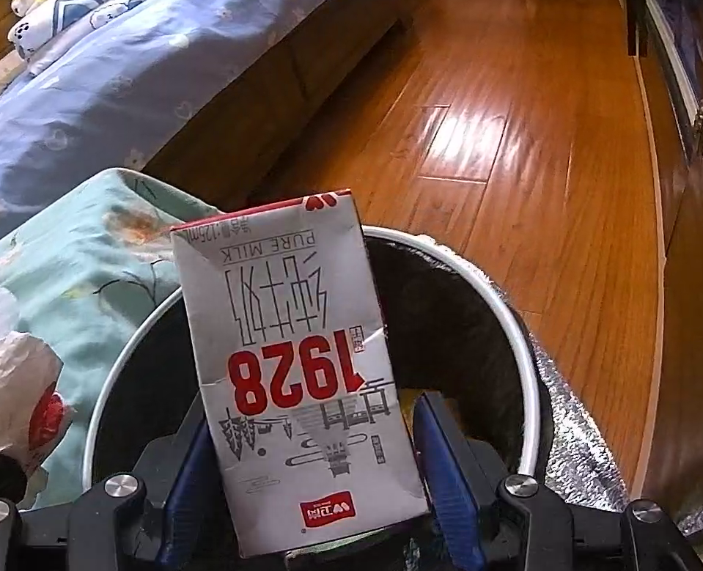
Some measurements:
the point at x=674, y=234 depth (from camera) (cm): 43.8
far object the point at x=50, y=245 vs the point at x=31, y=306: point at x=50, y=245
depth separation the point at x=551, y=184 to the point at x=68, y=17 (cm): 40.9
